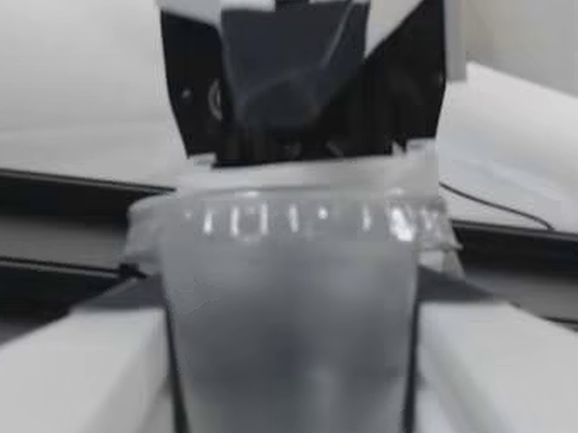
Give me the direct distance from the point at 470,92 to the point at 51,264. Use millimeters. 434 millimeters.
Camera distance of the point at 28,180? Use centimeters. 72.6 centimeters.
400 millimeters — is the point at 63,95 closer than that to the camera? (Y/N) N.
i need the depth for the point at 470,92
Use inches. 35.2 inches.
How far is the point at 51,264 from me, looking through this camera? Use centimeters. 58.5 centimeters.
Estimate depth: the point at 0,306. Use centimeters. 57.1 centimeters.
